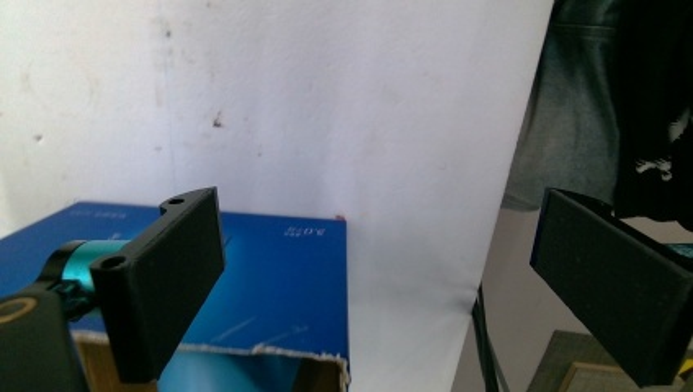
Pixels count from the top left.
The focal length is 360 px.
Taking depth into account, what's the distance between the spot at (674, 147) and the box at (278, 276)?

About 43.9 centimetres.

Find how much deeper the spot at (432, 324) is than the spot at (515, 87) in this image.

About 9.4 centimetres.

Need depth of the box at (278, 276) from the camera.

About 23.9 centimetres.

distance from camera to the spot at (213, 180)?

About 32.0 centimetres.

The spot at (541, 183) — depth?

About 44.0 centimetres.

Which is at a greater distance from the camera, the spot at (306, 234) or the spot at (674, 147)?

The spot at (674, 147).

